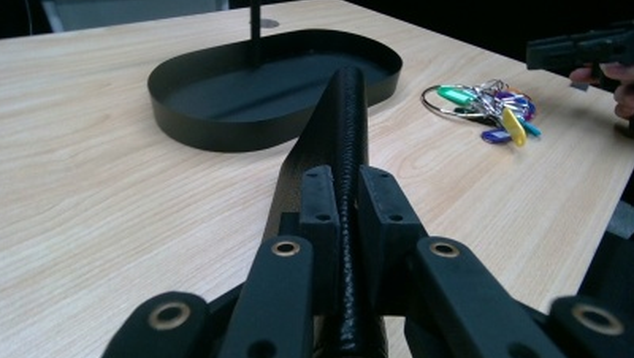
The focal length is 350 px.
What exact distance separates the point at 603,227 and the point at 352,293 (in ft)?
0.925

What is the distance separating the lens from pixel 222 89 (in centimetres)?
37.0

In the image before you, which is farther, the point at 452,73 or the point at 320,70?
the point at 452,73

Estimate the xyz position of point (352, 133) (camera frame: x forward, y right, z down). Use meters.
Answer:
(0.161, 0.017, -0.021)

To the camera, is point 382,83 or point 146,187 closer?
point 146,187

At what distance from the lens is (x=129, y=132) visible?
0.964 ft

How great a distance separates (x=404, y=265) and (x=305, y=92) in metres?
0.331

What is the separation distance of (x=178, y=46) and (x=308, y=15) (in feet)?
0.889

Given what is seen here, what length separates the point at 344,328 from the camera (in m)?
0.080

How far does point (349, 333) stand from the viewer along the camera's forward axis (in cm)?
7.9

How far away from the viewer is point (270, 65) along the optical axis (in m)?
0.428

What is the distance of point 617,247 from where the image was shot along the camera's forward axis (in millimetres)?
256

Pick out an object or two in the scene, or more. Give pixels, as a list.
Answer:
- case (344, 121)

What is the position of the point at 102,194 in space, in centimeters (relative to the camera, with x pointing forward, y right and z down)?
(23.7, -15.0, 1.0)

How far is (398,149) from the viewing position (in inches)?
12.56

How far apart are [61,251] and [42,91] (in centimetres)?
21.8

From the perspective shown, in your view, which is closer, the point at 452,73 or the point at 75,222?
the point at 75,222

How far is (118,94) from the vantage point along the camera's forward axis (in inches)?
13.38
